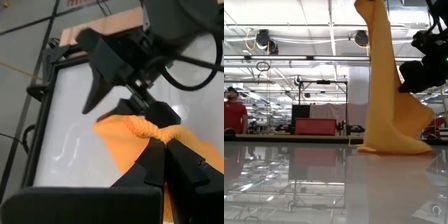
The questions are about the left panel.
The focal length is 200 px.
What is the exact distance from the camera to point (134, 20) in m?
0.602

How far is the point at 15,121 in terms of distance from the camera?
2.096 meters

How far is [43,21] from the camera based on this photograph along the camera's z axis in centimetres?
273.7

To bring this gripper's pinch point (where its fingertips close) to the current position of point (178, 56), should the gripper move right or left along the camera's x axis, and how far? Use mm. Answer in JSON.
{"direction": "right", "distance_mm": 57}

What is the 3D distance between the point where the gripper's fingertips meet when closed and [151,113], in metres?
0.139

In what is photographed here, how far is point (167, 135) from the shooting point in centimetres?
9.6

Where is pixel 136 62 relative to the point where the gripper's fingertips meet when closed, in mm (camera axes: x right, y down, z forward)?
(0, -75, 121)

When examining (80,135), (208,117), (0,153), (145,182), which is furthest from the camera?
(0,153)

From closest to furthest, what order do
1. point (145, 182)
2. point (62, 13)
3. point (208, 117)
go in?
point (145, 182) → point (208, 117) → point (62, 13)

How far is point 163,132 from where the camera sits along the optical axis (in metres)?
0.098

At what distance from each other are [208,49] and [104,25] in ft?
1.135

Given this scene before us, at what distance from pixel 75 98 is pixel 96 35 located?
0.310m

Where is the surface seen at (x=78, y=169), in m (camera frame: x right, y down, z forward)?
(-0.073, 0.128, 0.464)

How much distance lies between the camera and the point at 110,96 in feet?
1.703

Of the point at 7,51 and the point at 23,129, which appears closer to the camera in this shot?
the point at 23,129

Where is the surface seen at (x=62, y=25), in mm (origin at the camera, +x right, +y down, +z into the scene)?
(-568, -1024, 2503)

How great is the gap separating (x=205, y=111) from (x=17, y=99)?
2179 millimetres

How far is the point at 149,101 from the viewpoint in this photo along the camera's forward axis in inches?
10.08

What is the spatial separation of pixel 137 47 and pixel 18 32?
309.6 cm

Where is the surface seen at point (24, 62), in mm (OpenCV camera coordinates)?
(-981, -566, 2496)

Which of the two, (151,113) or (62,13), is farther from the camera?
(62,13)

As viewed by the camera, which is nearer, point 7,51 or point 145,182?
point 145,182

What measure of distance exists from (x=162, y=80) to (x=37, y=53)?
2.289 m

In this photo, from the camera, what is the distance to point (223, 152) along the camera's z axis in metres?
0.341

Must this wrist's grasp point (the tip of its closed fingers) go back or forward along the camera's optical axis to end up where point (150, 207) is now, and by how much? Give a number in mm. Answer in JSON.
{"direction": "back", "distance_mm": 72}

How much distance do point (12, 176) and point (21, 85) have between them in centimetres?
97.3

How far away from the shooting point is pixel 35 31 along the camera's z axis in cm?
271.6
